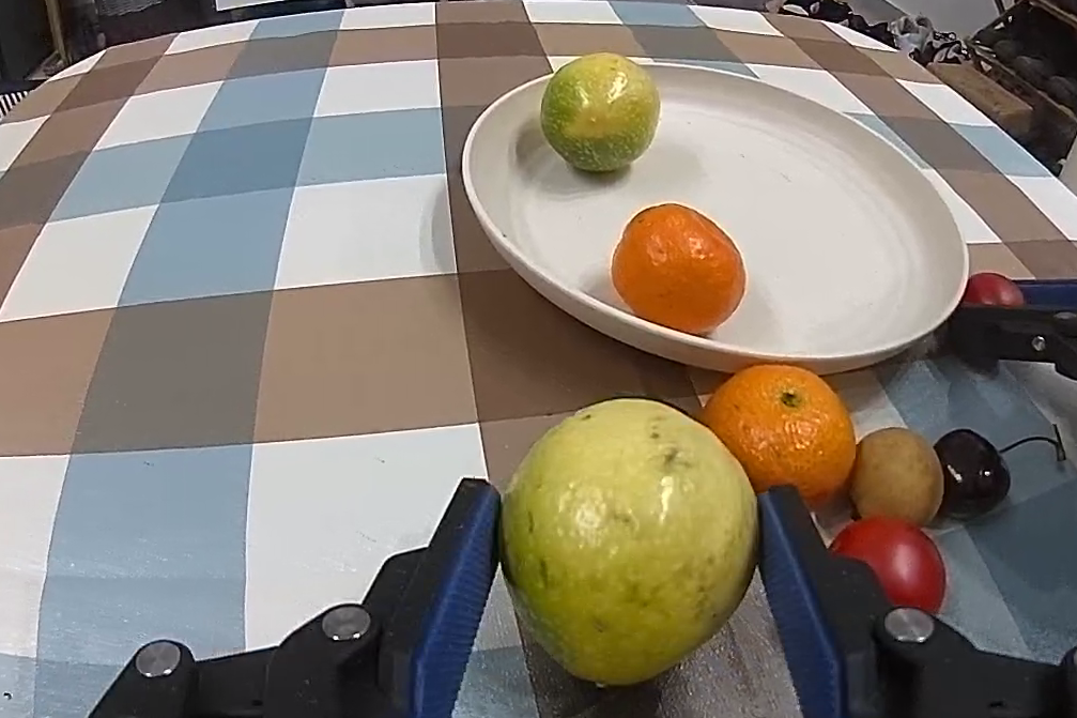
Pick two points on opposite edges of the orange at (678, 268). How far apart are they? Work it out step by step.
True size: about 3.9 cm
Edge pixels: (619, 241), (741, 297)
Size in the image = sqrt((741 - 619)^2 + (297 - 241)^2) = 134 px
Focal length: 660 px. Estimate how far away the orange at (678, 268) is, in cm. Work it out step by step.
Distance from the camera = focal length * true size / size in the image = 660 * 3.9 / 134 = 19.2 cm
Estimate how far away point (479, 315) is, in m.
0.21
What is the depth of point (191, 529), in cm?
13.7
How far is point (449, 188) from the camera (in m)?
0.25
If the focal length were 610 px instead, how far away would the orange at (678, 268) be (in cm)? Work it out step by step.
Distance from the camera = focal length * true size / size in the image = 610 * 3.9 / 134 = 17.8 cm
